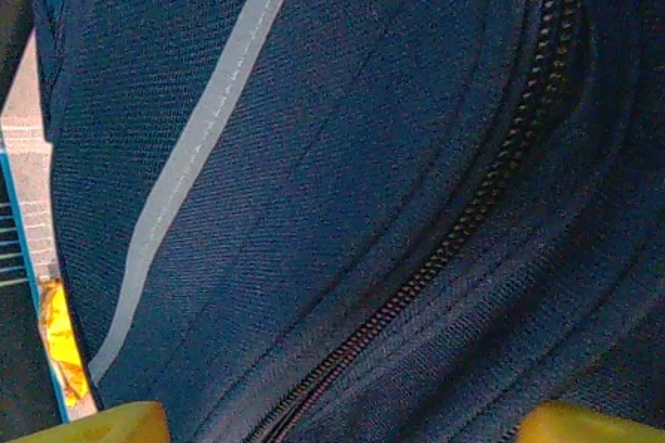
If this photo were printed mirror-reversed across a two-page spread, which page would the zipper at <546, 94> be on, right or left? Return JSON. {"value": "left"}
Sliding the camera sideways to get the zipper at <546, 94> out of the shot quickest, which way should it move, left or right? Return JSON. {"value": "left"}
